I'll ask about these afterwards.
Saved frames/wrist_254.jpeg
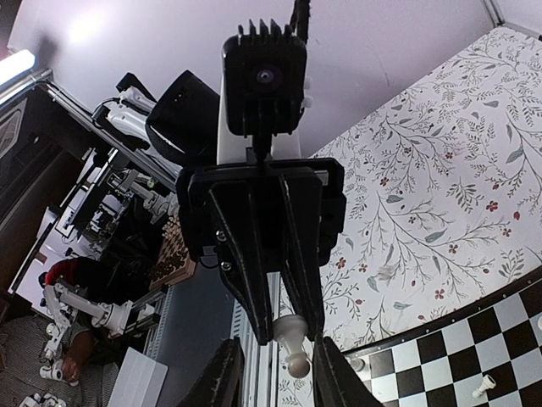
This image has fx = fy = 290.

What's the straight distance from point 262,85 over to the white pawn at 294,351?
10.9 centimetres.
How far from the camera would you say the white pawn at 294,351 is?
9.5 centimetres.
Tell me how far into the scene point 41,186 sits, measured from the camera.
304.9 centimetres.
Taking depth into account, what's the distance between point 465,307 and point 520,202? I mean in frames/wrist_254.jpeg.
15.6 centimetres.
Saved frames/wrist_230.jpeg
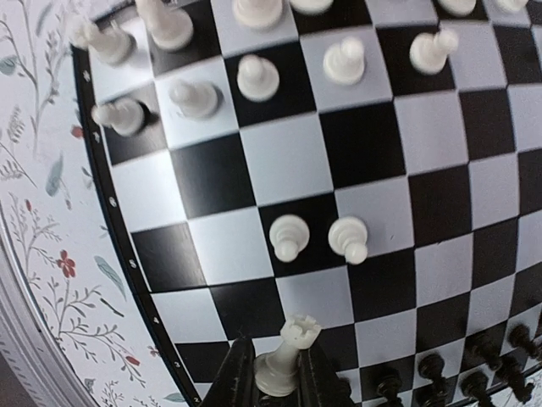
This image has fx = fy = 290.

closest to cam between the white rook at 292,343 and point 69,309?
The white rook at 292,343.
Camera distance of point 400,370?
13.0 centimetres.
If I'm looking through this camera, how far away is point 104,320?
15.8 centimetres.
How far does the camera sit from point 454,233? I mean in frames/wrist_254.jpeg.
33.0 centimetres.
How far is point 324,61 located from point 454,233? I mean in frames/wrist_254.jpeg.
48.8 centimetres.
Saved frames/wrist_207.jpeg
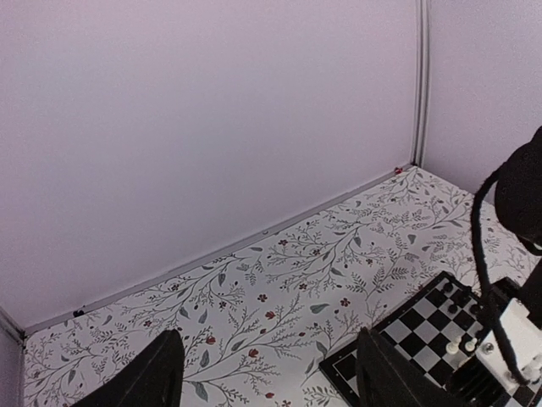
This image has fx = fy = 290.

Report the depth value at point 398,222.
59.6 centimetres.
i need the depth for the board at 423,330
35.9 centimetres.
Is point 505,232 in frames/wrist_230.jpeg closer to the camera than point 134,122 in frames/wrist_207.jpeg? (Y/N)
Y.
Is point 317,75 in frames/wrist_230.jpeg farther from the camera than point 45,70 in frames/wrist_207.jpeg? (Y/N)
N.
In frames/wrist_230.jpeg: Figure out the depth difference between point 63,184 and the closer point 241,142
2.8 centimetres.
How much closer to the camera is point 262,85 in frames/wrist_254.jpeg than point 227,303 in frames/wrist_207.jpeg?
35.9 centimetres.
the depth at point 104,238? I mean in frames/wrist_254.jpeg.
299.9 centimetres.
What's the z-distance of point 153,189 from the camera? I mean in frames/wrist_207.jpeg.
48.8 centimetres.
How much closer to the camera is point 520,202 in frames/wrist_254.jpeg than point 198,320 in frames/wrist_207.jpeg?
18.4 centimetres.
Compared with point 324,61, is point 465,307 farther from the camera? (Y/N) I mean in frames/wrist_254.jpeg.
N.
